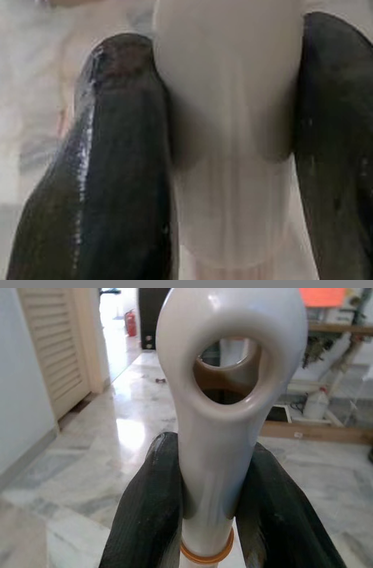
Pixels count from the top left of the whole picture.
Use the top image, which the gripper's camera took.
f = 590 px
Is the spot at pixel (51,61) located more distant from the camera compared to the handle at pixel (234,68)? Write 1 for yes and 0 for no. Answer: 1
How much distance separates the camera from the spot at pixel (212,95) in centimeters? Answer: It's roughly 8.1 cm from the lens.
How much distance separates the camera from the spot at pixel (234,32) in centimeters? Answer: About 7.3 cm.
